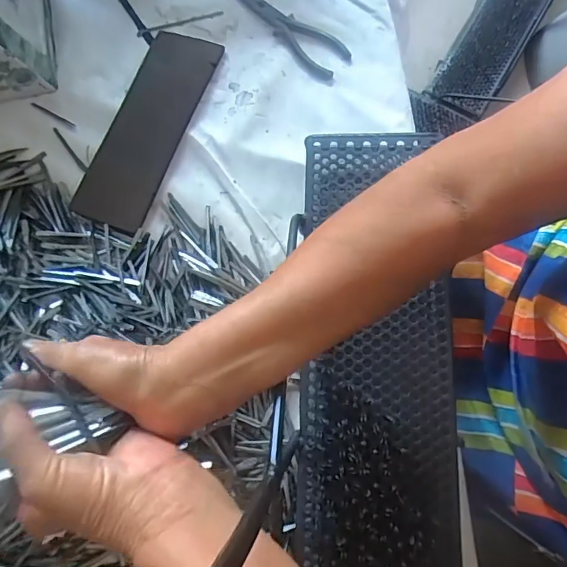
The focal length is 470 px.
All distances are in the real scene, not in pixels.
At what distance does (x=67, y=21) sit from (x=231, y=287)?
0.417 meters

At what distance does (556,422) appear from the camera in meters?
0.348

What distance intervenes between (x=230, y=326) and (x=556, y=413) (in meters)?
0.252

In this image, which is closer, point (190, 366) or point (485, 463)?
point (190, 366)

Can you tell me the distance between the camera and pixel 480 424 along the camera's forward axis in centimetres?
53.1

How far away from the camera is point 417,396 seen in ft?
1.444

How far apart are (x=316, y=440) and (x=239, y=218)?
259 millimetres

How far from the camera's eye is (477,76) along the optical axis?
3.396ft

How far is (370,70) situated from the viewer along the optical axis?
1.856ft

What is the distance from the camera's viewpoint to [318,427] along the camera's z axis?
1.446 feet

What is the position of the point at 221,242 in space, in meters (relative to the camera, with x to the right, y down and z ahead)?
(-0.069, -0.049, 0.554)

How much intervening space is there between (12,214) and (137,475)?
39.8cm

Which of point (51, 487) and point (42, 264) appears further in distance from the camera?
point (42, 264)

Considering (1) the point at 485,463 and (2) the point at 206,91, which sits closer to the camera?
(1) the point at 485,463

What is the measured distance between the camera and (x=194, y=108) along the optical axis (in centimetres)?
58.6

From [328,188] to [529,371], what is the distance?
0.257 metres

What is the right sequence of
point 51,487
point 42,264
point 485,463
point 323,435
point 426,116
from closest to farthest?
point 51,487 < point 323,435 < point 485,463 < point 42,264 < point 426,116

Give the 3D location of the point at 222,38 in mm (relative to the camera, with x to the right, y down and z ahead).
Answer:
(-77, -317, 600)

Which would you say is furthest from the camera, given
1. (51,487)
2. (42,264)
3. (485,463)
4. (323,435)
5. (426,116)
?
(426,116)

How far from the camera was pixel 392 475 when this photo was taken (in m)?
0.419

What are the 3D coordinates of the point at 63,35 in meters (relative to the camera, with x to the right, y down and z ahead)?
(-0.279, -0.320, 0.620)

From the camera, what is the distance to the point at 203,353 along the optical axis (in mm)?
319

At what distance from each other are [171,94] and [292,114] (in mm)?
151
